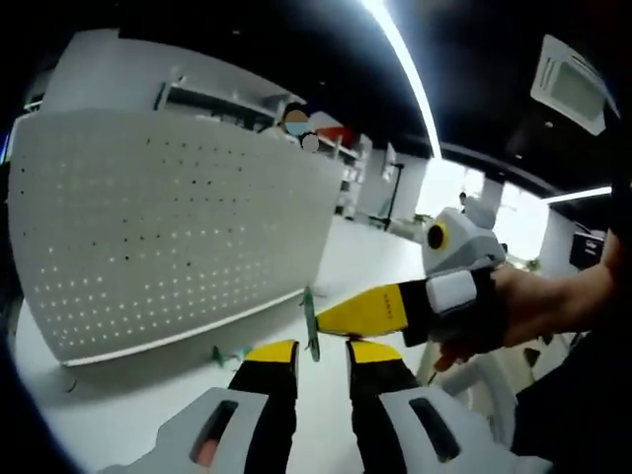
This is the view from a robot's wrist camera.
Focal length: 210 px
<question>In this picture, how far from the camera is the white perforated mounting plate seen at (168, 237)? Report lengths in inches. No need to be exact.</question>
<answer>10 in</answer>
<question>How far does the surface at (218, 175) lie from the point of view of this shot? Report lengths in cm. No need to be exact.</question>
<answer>28 cm</answer>
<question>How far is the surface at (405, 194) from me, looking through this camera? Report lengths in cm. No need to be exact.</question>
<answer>496 cm</answer>
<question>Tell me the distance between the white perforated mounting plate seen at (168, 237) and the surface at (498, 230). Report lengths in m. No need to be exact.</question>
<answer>5.62 m</answer>
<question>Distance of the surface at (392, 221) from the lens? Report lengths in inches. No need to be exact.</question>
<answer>124 in</answer>
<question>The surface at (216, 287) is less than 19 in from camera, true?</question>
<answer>yep</answer>
